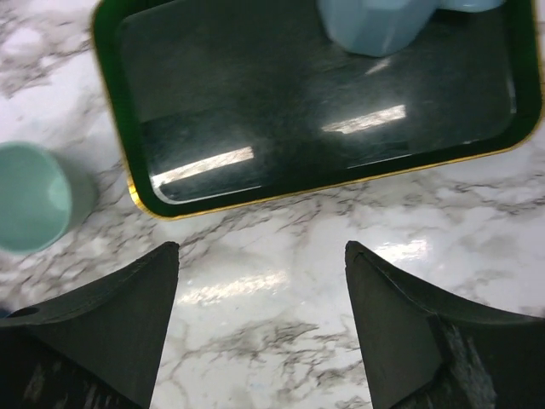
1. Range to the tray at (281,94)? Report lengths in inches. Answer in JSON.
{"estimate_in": 10.6}
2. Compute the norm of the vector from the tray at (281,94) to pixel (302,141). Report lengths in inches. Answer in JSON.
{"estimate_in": 1.6}
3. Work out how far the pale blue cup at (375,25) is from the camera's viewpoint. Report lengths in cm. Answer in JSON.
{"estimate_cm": 19.5}
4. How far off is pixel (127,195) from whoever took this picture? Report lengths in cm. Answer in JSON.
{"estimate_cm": 30.5}
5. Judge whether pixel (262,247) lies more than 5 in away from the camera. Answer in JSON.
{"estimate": true}
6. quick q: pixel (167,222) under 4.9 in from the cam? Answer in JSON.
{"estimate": false}
